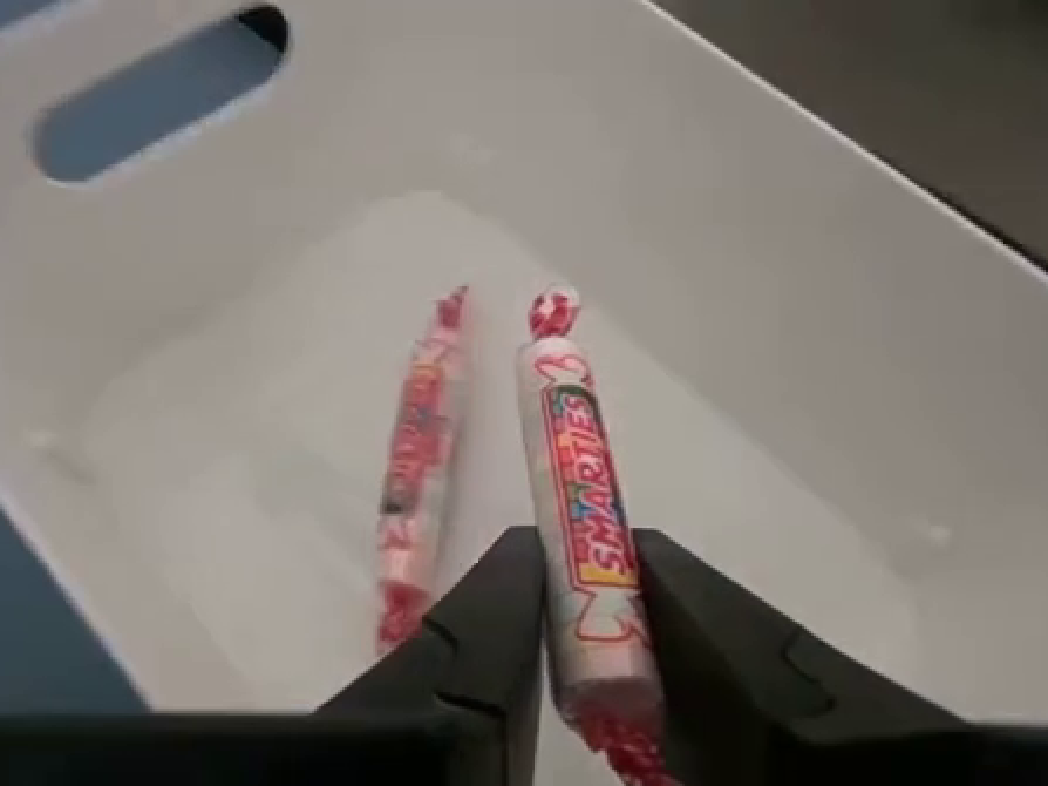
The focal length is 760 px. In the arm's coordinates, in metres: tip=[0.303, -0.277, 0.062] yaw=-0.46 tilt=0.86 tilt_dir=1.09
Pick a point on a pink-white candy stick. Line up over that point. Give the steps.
Pink-white candy stick: pixel (587, 552)
Where the gripper would land: (595, 555)
Offset right in the image ≈ -0.002 m
Offset up in the image ≈ -0.004 m
Image right, in the arm's axes = (cos(yaw), sin(yaw)) = (cos(-0.46), sin(-0.46)) = (0.896, -0.444)
Image up, in the arm's axes = (-sin(yaw), cos(yaw)) = (0.444, 0.896)
Move = offset right × image right + offset up × image up = -0.002 × (0.896, -0.444) + (-0.004) × (0.444, 0.896) = (-0.004, -0.003) m
New position = tip + move = (0.303, -0.277) + (-0.004, -0.003) = (0.299, -0.280) m
Length of the move = √((-0.004)² + (-0.003)²) = 0.005 m
Lined up already (within 0.02 m)? 0.005 < 0.02, so yes
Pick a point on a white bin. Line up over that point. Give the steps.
White bin: pixel (892, 378)
Where the gripper would land: (595, 555)
Offset right in the image ≈ 0.061 m
Offset up in the image ≈ 0.041 m
Image right, in the arm's axes = (cos(yaw), sin(yaw)) = (cos(-0.46), sin(-0.46)) = (0.896, -0.444)
Image up, in the arm's axes = (-sin(yaw), cos(yaw)) = (0.444, 0.896)
Move = offset right × image right + offset up × image up = 0.061 × (0.896, -0.444) + 0.041 × (0.444, 0.896) = (0.073, 0.010) m
New position = tip + move = (0.303, -0.277) + (0.073, 0.010) = (0.376, -0.267) m
Length of the move = √(0.073² + 0.010²) = 0.074 m
Lined up already (within 0.02 m)? 0.074 ≥ 0.02, so no
